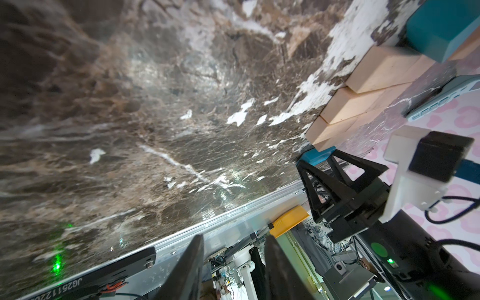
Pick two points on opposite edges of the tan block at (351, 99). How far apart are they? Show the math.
Physical span ≈ 5.9 cm
Edges: (321, 111), (382, 89)
Span in the image = √((382 - 321)² + (111 - 89)²) = 65 px
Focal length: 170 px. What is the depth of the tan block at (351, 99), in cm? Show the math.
Depth = focal length × physical span / span in the image = 170 × 5.9 / 65 = 15.4 cm
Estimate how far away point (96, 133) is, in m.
0.073
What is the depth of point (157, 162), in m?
0.106
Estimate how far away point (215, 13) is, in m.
0.060
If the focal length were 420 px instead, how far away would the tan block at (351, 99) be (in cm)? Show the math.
Depth = focal length × physical span / span in the image = 420 × 5.9 / 65 = 38.1 cm
